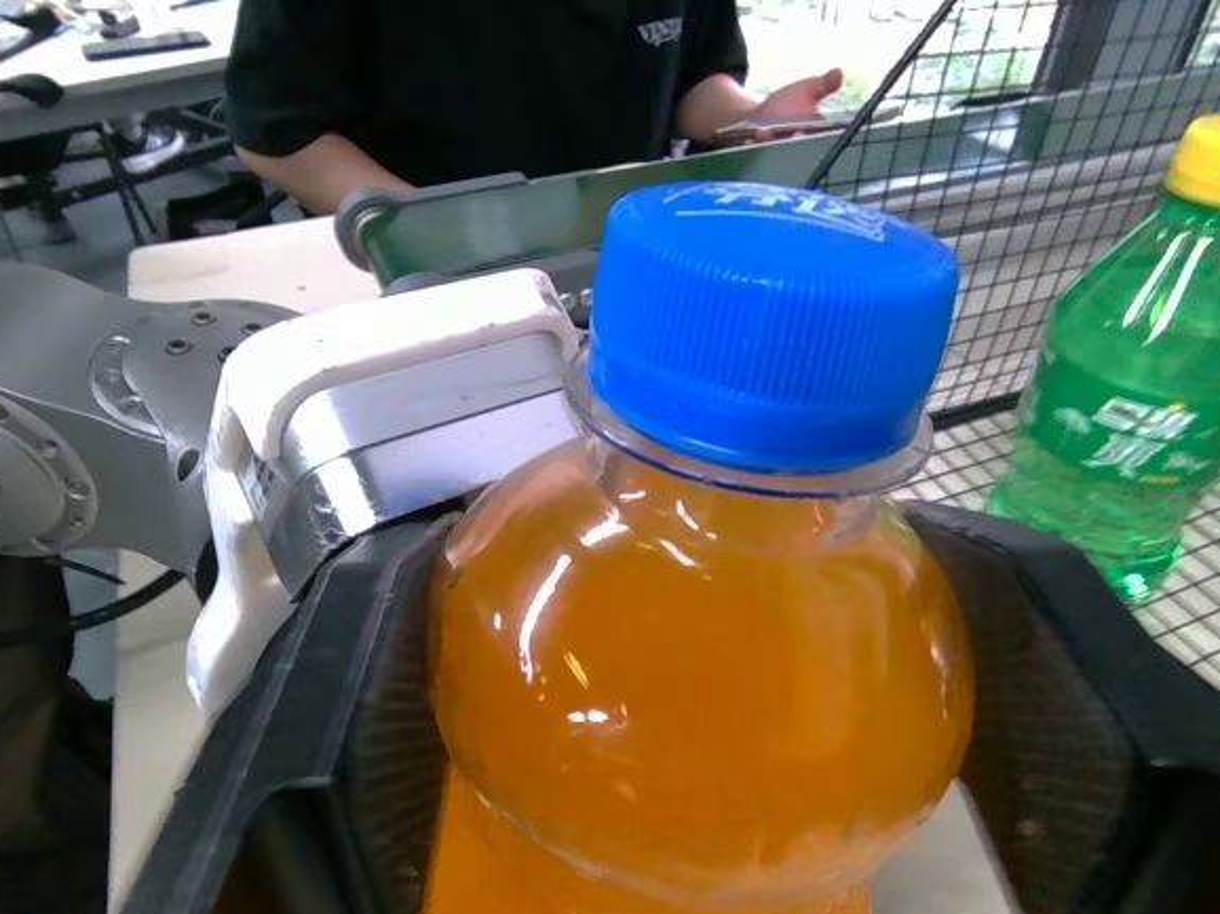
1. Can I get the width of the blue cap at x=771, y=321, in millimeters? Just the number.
27
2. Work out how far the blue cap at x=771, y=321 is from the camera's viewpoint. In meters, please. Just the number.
0.058
